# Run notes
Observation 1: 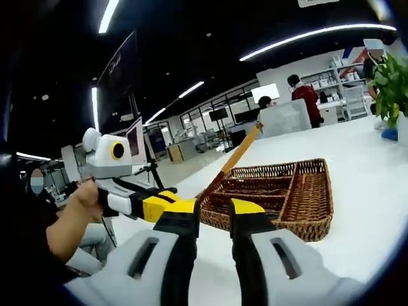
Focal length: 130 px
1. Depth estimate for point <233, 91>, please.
5.56 m
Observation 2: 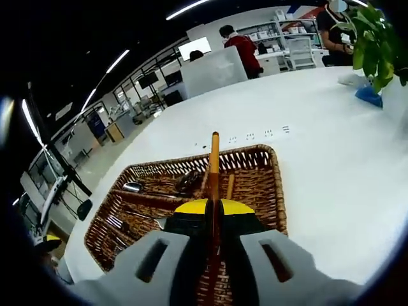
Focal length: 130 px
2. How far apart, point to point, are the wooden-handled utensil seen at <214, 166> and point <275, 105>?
0.34 m
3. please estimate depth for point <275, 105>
0.37 m
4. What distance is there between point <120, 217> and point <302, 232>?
0.35 m
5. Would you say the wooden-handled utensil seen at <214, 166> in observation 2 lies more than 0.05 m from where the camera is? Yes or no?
Yes
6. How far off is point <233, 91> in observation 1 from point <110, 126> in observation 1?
5.68 m
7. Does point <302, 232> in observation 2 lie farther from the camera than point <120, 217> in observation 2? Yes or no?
No
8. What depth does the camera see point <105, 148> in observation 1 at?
0.15 m
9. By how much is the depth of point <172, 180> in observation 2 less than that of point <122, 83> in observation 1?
0.32 m
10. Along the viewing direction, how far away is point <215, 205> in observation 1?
0.38 m
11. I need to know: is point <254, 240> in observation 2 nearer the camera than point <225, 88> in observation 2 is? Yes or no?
Yes
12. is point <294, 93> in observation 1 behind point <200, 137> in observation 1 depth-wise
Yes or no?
No
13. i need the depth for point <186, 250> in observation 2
0.05 m
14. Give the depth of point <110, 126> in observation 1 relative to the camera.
4.71 m
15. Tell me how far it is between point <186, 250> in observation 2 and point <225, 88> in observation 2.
0.82 m
